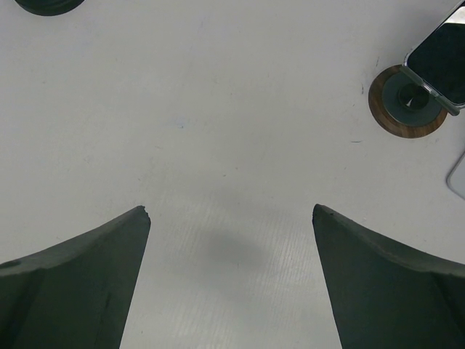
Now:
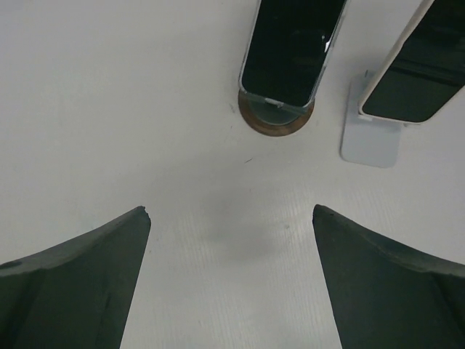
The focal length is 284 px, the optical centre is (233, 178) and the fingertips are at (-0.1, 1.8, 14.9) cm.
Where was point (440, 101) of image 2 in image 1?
out of view
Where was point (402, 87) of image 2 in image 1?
out of view
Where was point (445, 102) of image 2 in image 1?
out of view
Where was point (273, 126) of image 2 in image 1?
[396, 122]
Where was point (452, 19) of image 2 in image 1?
out of view
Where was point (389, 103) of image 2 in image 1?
out of view
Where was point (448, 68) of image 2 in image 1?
out of view
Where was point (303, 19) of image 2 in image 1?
out of view
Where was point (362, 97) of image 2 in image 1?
out of view
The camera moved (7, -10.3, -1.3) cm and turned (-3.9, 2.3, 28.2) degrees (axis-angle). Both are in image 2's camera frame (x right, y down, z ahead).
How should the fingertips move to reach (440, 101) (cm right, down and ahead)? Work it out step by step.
In image 1: out of view, so can't triangulate
Depth by eye ≈ 26.5 cm
Right of the camera ≈ 19.6 cm
Down from the camera ≈ -7.3 cm
Offset = (right, down, depth) − fingertips = (19.6, -7.3, 26.5) − (-0.1, 1.8, 14.9) = (19.7, -9.1, 11.6) cm
Between the fingers? no
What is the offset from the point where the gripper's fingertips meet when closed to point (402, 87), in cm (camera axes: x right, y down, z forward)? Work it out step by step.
In image 1: out of view, so can't triangulate
Depth by eye ≈ 26.0 cm
Right of the camera = (x − centre x) × depth ÷ focal length = (402 − 233) × 26.0 ÷ 284 = 15.5 cm
Down from the camera = (y − centre y) × depth ÷ focal length = (87 − 178) × 26.0 ÷ 284 = -8.3 cm
Offset = (right, down, depth) − fingertips = (15.5, -8.3, 26.0) − (-0.1, 1.8, 14.9) = (15.6, -10.1, 11.1) cm
Between the fingers? no
